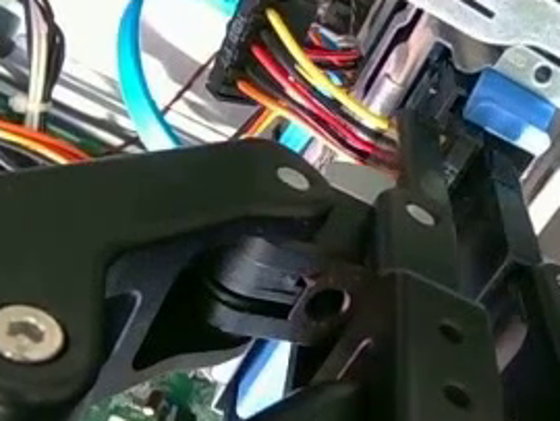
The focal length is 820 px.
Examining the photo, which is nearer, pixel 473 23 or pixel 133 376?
pixel 133 376

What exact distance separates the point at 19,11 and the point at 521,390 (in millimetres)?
265

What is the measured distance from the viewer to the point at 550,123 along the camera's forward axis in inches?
6.09

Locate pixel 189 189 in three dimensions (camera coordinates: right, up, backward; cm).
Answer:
(-1.1, 0.2, -10.2)

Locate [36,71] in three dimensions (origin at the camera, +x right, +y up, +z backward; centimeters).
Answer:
(-7.4, 4.3, -26.4)

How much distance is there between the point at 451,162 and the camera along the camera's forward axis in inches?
6.25

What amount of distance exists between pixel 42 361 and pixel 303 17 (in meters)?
0.108

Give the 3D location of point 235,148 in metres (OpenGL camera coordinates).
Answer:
(-0.006, 0.009, -0.115)

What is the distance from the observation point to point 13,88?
331 mm

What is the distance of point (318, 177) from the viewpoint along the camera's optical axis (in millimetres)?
118

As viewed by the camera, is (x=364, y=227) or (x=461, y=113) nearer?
(x=364, y=227)

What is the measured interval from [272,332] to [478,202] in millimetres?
53

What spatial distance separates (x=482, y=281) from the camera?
13.2cm

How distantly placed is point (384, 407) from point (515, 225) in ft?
0.209

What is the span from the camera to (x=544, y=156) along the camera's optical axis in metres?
0.163

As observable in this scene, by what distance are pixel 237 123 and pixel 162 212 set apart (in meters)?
0.244

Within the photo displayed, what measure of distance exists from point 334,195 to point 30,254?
4.7cm

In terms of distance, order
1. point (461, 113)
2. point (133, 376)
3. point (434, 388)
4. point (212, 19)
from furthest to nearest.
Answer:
point (212, 19) → point (461, 113) → point (133, 376) → point (434, 388)

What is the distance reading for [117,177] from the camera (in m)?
0.099

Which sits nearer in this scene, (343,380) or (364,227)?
(343,380)

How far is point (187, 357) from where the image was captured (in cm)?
11.4

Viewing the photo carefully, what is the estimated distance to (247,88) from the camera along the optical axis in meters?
0.166

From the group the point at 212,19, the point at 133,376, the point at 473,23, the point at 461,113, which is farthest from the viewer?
the point at 212,19
